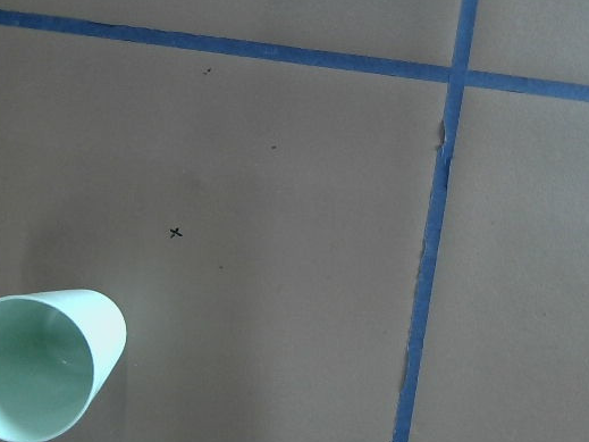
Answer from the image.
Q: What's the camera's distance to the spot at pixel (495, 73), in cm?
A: ~33.5 cm
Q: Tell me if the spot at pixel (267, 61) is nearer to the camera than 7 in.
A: No
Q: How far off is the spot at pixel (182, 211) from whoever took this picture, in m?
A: ~0.337 m
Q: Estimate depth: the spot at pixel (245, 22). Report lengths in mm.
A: ~334 mm
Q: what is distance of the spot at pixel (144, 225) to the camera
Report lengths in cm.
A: ~33.8 cm
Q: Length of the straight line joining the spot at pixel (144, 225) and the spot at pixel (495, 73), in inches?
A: ~9.5 in
